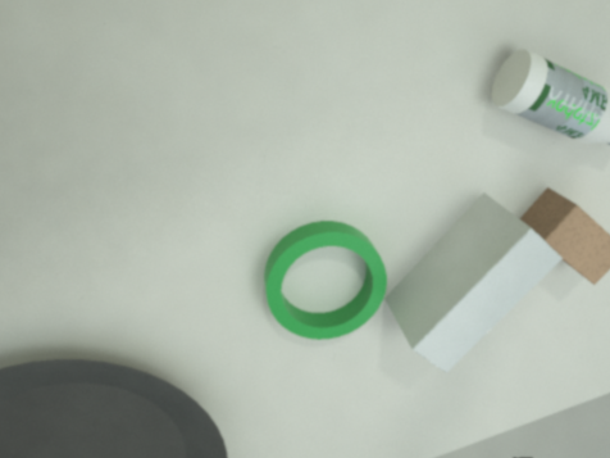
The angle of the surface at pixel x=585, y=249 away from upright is 90°.
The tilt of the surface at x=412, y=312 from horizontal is 90°.
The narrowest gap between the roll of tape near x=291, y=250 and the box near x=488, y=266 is 1.3 centimeters.
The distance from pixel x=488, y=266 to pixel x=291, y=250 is 15.0 centimeters.
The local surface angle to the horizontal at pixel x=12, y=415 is 0°.
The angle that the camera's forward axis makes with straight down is 25°.
